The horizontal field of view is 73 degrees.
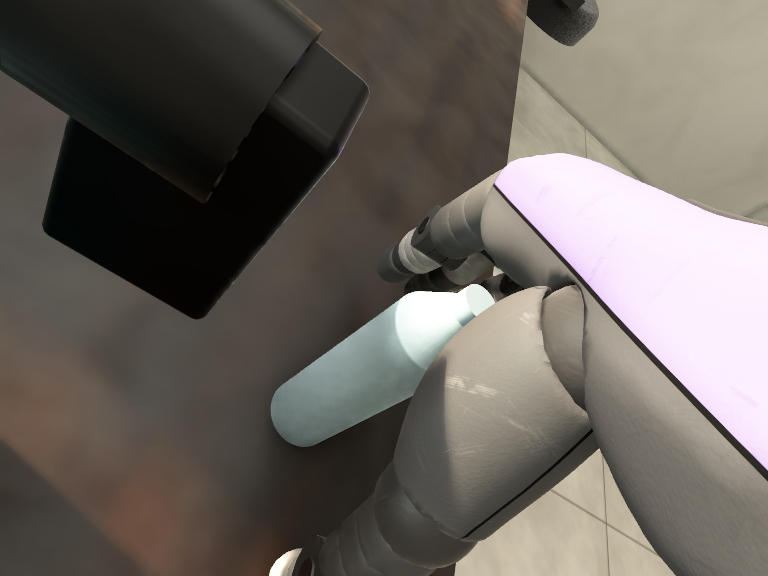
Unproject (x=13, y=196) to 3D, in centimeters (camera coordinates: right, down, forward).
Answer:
(-11.4, -2.8, 16.0)

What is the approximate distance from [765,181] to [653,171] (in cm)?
64.0

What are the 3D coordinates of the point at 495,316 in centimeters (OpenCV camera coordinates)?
(1.9, 0.5, 8.7)

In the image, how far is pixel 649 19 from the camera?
2.717 meters

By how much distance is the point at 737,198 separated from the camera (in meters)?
3.315

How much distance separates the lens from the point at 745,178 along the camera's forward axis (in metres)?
3.209

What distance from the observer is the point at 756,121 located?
2957mm

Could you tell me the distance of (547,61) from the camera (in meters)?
2.982

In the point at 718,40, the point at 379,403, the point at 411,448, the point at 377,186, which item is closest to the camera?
the point at 411,448

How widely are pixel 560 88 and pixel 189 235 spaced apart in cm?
338.8

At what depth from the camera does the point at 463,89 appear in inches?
15.08

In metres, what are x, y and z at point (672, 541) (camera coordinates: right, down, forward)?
(0.034, 0.030, 0.061)

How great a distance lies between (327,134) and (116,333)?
12.8 centimetres

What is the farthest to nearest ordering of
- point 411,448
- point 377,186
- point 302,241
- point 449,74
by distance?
point 449,74 → point 377,186 → point 302,241 → point 411,448

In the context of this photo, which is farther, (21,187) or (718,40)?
(718,40)

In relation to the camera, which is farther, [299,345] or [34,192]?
[299,345]

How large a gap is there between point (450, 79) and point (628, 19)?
294.5 centimetres

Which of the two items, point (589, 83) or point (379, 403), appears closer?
point (379, 403)

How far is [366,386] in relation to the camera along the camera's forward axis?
0.141m

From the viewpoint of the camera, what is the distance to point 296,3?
0.997 feet

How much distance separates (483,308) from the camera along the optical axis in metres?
0.123

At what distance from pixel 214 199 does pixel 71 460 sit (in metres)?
0.107

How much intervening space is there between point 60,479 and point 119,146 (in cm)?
11.1
